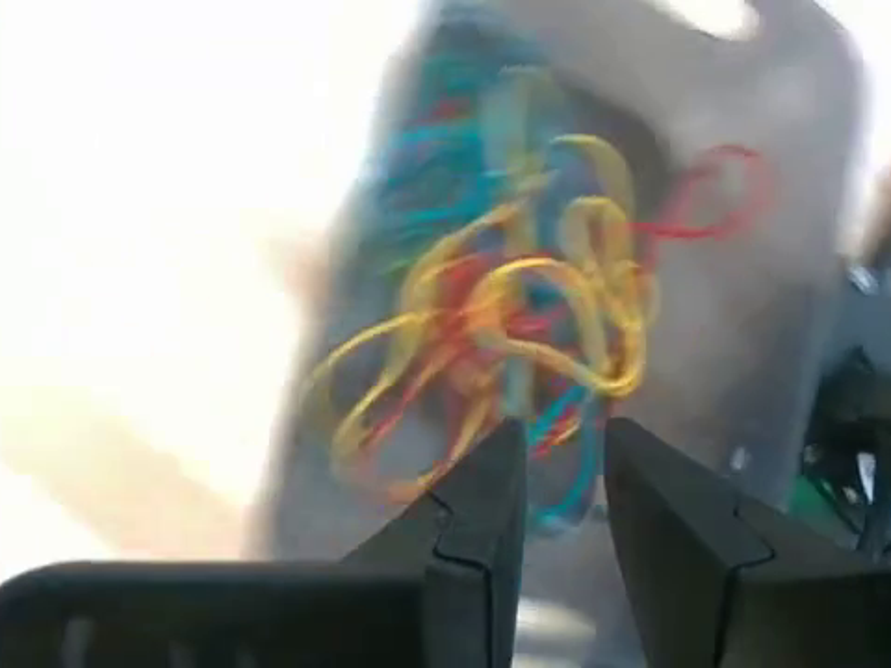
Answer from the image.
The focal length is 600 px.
(1) The bin at (758,279) is how far from the camera in centimetres? Leave out the unit.
Solution: 28.4
(2) Is the bin at (758,279) to the gripper's left or to its right?
Solution: right
